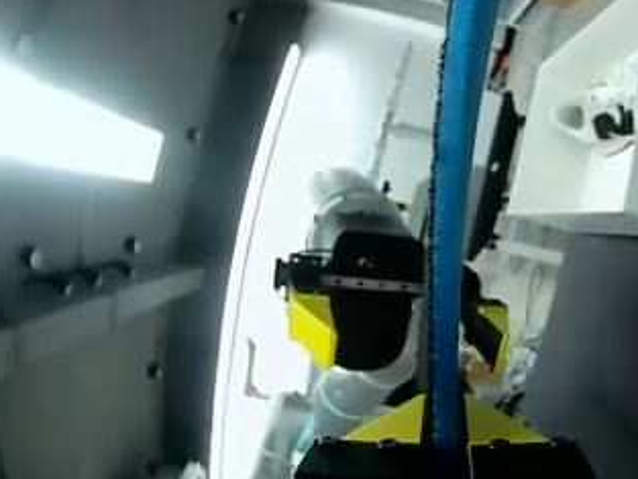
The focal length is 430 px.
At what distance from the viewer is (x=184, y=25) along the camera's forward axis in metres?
3.696

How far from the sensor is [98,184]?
327.1cm

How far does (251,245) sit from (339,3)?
2952 mm

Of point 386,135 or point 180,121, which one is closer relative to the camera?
point 386,135

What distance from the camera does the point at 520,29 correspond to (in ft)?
13.448

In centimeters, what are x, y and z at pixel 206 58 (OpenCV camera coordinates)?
(-133.4, -193.1, 436.8)

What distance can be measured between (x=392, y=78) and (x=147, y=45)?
8.614ft

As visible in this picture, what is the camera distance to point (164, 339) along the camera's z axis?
202.07 inches

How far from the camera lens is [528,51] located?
3.636 m

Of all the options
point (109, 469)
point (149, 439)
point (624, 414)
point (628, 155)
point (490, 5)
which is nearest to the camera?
point (490, 5)

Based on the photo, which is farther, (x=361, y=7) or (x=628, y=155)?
(x=361, y=7)

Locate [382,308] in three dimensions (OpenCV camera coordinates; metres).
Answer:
(0.046, 0.051, 0.314)

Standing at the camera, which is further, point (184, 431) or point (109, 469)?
point (184, 431)

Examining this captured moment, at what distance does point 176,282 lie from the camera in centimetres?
444.3

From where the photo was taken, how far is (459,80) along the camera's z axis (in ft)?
0.228

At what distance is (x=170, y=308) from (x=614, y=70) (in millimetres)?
5249

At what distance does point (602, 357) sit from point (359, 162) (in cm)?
425.5

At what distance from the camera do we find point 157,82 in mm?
3675

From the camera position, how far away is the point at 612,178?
584mm

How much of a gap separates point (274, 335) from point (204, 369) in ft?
3.409

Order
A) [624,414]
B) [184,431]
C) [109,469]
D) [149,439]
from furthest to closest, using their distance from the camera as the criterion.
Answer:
[184,431] > [149,439] > [109,469] > [624,414]

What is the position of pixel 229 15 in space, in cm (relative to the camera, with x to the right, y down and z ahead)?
(-117.4, -248.8, 441.6)

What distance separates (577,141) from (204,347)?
16.466 ft
